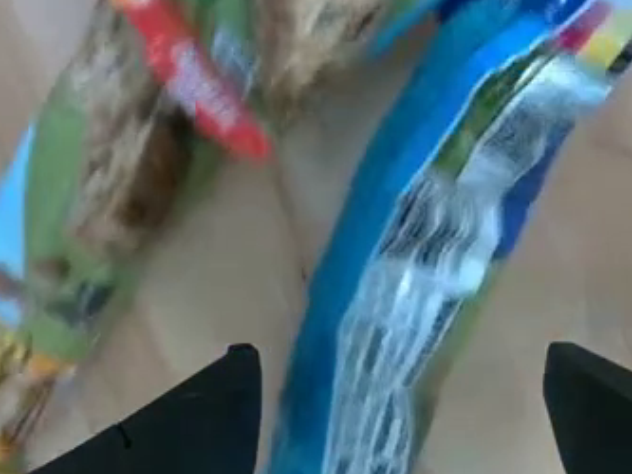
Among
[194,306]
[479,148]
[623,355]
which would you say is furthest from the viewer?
[194,306]

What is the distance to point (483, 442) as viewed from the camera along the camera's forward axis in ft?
0.386

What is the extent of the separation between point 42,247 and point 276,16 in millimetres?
67

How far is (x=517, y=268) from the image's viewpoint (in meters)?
0.115

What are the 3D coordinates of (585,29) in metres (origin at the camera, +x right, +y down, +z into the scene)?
(0.037, -0.029, 0.085)

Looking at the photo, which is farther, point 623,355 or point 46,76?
point 46,76

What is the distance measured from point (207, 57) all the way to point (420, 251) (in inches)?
1.95

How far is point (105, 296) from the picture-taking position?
0.441 feet

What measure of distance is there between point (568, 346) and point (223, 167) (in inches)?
3.01

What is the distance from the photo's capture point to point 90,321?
13.5 cm

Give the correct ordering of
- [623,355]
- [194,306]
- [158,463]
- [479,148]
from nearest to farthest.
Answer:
1. [158,463]
2. [479,148]
3. [623,355]
4. [194,306]

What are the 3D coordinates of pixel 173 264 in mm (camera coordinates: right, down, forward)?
(-30, 6, 136)

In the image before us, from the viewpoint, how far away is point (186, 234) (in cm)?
13.5

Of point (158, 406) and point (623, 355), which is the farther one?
point (623, 355)

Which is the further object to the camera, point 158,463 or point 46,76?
point 46,76

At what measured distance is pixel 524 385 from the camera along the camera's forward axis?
0.376 ft

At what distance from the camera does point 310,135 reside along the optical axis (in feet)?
0.412

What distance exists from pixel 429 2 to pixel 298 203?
0.046m

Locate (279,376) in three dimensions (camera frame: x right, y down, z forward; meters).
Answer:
(-0.007, 0.029, 0.129)

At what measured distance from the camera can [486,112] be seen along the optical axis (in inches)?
3.41

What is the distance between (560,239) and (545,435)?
3.8 centimetres

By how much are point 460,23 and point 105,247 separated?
80 millimetres

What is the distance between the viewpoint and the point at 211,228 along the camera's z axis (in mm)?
133
